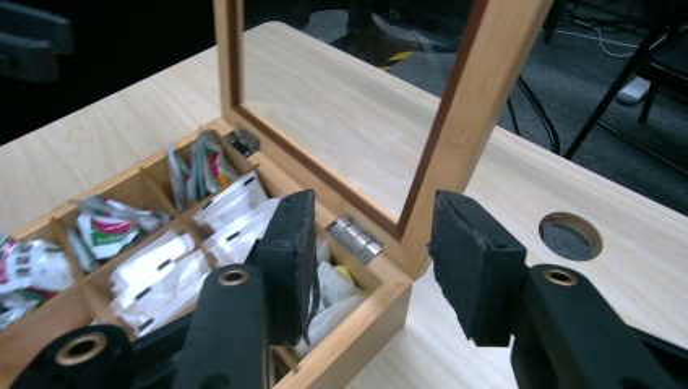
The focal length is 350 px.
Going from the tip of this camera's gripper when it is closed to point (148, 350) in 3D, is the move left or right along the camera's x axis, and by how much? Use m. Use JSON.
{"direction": "left", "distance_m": 0.041}

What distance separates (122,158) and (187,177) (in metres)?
0.178

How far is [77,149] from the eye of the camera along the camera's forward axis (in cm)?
42.5

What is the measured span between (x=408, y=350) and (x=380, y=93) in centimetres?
18.2

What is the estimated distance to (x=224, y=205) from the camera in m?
0.266

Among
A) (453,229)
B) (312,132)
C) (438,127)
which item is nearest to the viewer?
(453,229)

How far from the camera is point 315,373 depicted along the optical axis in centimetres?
18.1

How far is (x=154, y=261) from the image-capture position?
243 millimetres

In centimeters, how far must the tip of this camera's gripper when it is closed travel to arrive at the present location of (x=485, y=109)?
7.2

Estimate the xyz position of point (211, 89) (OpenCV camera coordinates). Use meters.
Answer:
(-0.180, -0.143, 0.482)

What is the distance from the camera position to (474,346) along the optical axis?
0.252m

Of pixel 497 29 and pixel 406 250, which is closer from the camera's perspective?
pixel 497 29

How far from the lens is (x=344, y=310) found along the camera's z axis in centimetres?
21.6

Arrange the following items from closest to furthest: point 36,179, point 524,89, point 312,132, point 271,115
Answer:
point 312,132
point 271,115
point 36,179
point 524,89

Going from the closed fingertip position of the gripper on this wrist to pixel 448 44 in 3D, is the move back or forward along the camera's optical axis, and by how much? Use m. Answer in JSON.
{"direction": "forward", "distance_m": 0.046}

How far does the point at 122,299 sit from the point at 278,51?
0.648 feet

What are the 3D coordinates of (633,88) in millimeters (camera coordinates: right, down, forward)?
(1101, -402, 1327)

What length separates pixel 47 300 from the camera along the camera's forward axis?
21.7 centimetres

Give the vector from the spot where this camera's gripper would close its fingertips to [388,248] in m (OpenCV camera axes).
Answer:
(0.019, 0.027, 0.105)

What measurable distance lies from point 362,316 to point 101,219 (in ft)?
0.684

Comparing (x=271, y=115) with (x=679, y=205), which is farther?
(x=679, y=205)

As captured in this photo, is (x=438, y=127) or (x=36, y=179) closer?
(x=438, y=127)

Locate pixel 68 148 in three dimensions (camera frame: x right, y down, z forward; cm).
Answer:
(-33.6, -5.6, 42.8)

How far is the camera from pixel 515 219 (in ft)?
1.044

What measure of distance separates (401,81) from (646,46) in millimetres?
1026

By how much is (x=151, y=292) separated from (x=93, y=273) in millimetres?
43

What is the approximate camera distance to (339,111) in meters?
0.221
